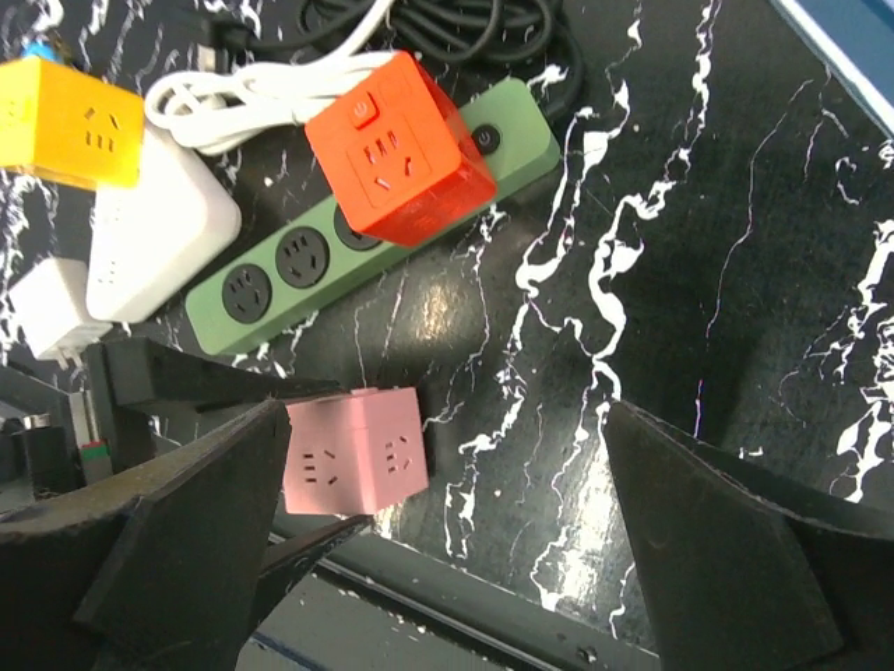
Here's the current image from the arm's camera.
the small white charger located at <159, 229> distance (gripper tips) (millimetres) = 280
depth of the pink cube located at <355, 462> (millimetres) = 276
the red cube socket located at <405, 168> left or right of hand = left
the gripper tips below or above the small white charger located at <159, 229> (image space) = below
